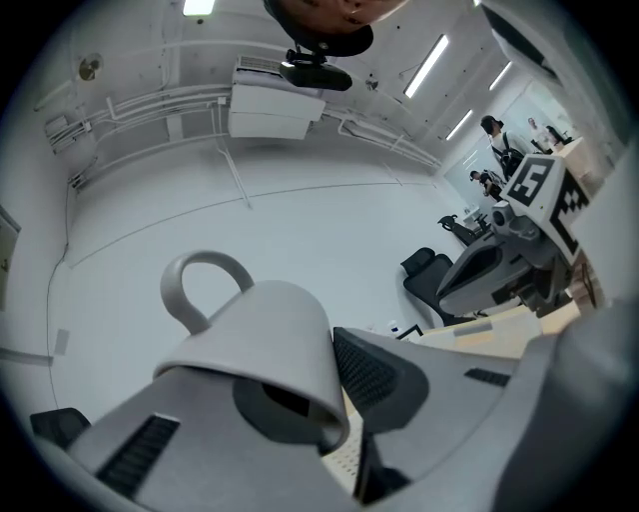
[request] Locate the cup with one point.
[reply] x=255, y=345
